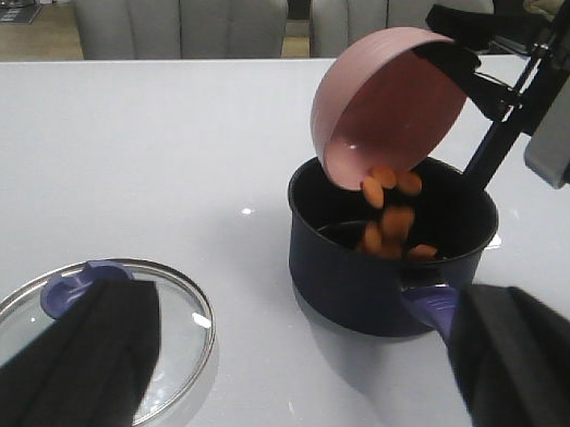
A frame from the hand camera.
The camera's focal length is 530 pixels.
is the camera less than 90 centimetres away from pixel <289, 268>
yes
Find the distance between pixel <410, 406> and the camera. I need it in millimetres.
about 378 millimetres
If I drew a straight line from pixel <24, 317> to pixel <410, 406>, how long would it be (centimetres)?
about 30.1 centimetres
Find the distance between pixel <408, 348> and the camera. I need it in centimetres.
about 41.9 centimetres
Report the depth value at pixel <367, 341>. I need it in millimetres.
about 423 millimetres
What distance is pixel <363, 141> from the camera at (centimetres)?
about 45.3 centimetres
